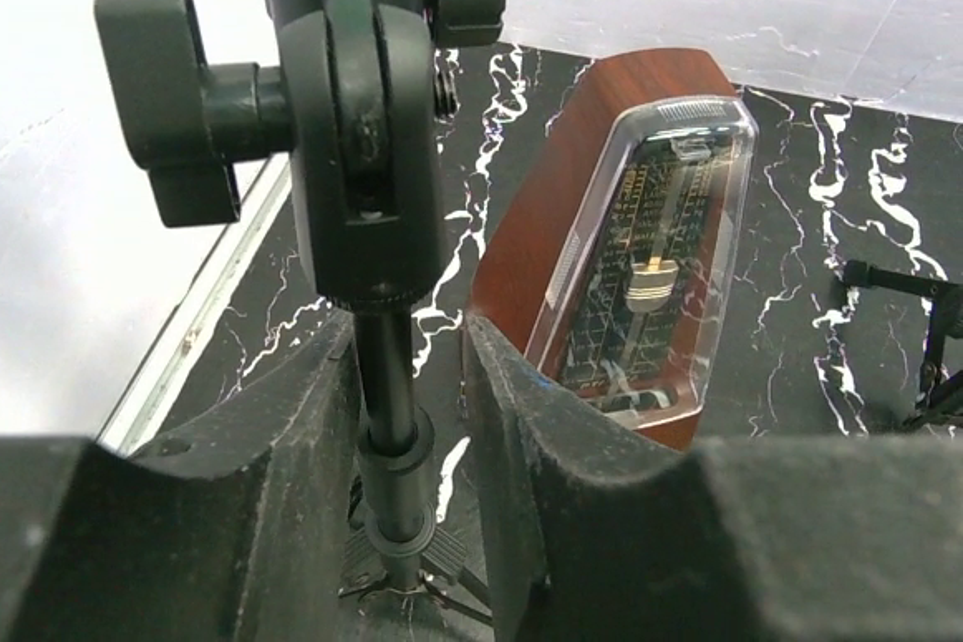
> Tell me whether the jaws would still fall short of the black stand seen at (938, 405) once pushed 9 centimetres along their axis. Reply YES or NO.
NO
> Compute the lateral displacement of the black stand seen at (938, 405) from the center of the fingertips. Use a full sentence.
The off-center distance of the black stand seen at (938, 405) from the gripper centerline is 24.6 centimetres right.
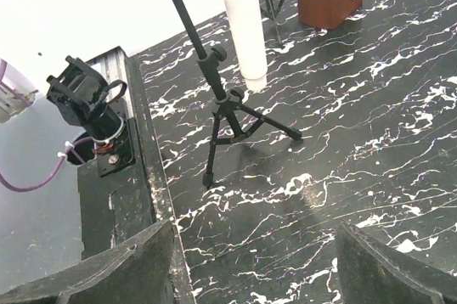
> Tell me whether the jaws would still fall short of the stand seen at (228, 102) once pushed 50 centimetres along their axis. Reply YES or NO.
NO
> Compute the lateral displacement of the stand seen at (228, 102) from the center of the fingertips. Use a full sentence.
The off-center distance of the stand seen at (228, 102) from the gripper centerline is 3.8 centimetres left.
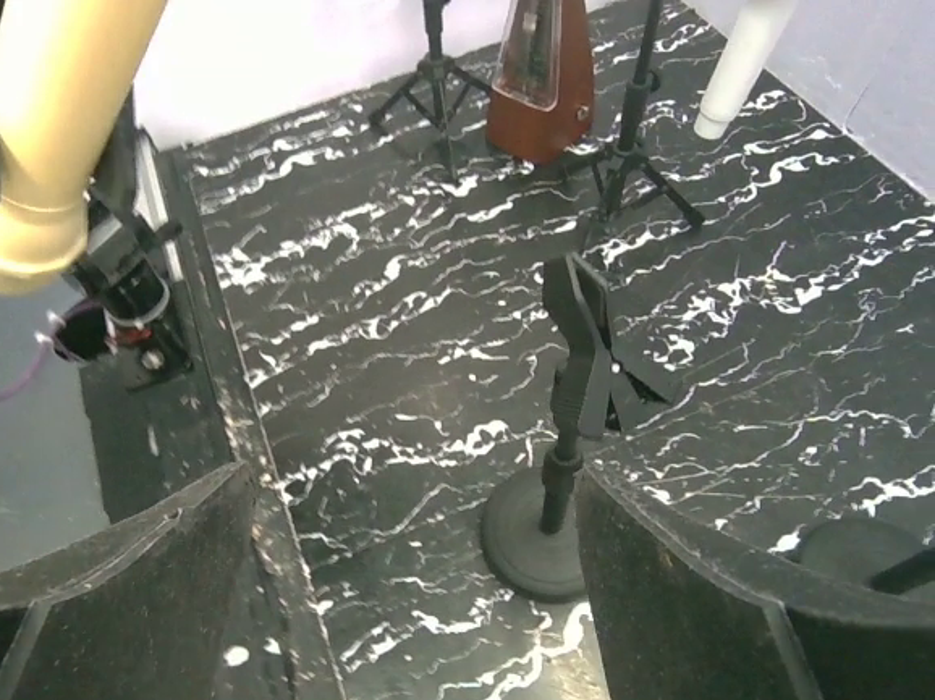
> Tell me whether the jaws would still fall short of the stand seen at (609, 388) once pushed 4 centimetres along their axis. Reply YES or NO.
YES
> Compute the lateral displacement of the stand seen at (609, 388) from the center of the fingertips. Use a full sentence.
The off-center distance of the stand seen at (609, 388) from the gripper centerline is 8.1 centimetres right.
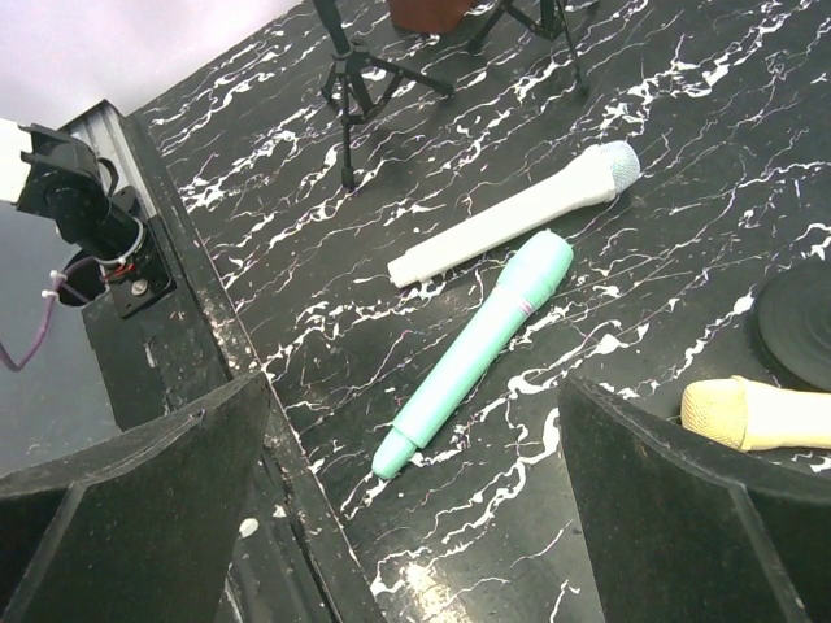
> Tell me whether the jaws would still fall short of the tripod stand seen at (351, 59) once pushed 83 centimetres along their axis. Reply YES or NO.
NO
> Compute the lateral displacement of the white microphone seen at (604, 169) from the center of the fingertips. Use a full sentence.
The off-center distance of the white microphone seen at (604, 169) from the gripper centerline is 15.8 centimetres right.
